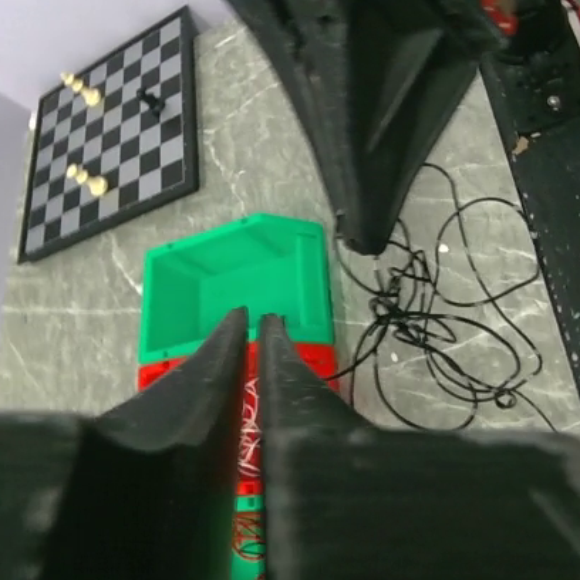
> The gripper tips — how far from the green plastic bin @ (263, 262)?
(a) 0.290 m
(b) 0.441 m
b
